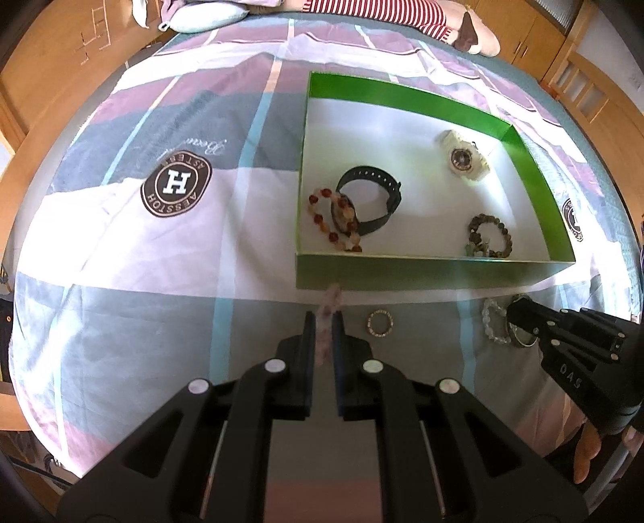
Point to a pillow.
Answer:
[205,18]

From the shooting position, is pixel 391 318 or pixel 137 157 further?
pixel 137 157

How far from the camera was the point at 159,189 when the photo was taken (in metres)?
0.21

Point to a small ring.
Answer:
[379,321]

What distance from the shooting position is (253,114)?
0.870 ft

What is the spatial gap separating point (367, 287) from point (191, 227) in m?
0.16

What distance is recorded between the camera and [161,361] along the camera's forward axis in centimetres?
15.5

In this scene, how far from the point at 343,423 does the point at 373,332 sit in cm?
7.5

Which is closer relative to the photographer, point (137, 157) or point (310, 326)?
point (310, 326)

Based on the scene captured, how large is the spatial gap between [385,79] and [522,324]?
418mm

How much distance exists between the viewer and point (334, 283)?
174 millimetres

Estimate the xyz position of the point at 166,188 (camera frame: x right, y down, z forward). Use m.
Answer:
(-0.160, -0.070, 0.211)

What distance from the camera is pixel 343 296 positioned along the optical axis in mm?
192

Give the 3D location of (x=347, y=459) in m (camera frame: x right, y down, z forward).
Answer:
(0.019, 0.156, 0.142)

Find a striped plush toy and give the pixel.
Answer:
[474, 36]

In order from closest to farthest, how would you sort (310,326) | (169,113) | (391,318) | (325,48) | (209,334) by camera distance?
(310,326) → (209,334) → (391,318) → (169,113) → (325,48)

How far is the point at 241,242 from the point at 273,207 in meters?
0.04

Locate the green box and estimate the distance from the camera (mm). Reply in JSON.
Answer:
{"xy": [434, 274], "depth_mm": 159}

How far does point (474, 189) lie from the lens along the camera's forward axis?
10.10 inches

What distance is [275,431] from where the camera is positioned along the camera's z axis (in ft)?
0.48

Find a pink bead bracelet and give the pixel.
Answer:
[329,309]

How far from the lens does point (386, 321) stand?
189mm
